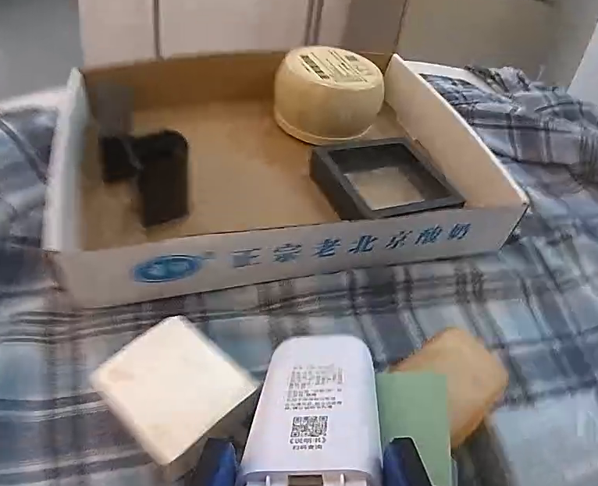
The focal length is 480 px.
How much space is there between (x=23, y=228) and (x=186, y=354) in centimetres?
13.1

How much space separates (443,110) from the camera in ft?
1.009

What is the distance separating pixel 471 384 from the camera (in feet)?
0.609

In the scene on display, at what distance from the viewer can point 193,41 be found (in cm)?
158.2

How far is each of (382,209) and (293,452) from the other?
16.4cm

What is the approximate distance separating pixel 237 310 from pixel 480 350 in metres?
0.111

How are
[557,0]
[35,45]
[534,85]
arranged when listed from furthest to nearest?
[35,45] > [557,0] > [534,85]

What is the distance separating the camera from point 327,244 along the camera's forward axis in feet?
0.714

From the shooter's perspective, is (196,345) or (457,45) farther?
(457,45)

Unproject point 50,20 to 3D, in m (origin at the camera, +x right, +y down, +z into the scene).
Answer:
(-1.561, -1.491, 2.546)

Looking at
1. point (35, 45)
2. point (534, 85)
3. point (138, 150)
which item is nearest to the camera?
point (138, 150)

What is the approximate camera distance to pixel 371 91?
0.297 m

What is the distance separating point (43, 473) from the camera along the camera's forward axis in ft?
0.504

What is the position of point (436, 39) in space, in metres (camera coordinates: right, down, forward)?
(0.393, -0.613, 1.286)

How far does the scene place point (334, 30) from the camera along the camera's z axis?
5.476 ft

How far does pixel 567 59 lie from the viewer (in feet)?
4.984

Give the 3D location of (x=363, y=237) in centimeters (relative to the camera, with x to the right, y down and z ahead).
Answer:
(3.0, -0.3, 22.0)

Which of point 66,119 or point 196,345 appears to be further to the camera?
point 66,119

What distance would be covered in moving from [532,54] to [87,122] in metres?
1.495

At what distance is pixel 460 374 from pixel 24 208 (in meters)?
0.246

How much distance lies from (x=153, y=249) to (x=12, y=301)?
3.35 inches

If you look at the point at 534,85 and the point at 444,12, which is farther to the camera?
the point at 444,12

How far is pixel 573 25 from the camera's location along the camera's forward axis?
1.449 m
